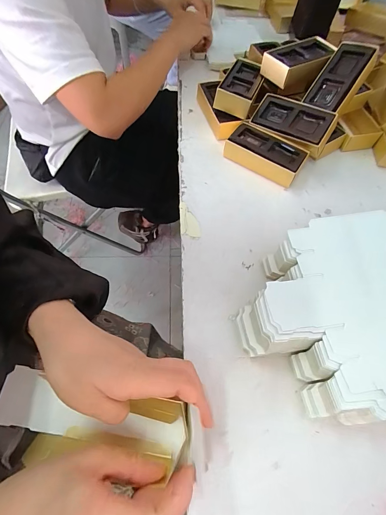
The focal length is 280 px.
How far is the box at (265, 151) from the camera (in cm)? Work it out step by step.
Edge pixels: (229, 136), (298, 171)
Actual span ≈ 11.5 cm
Apparent span = √((298 - 229)² + (171 - 136)²) = 77 px
Depth = focal length · actual span / apparent span = 280 · 11.5 / 77 = 41.8 cm
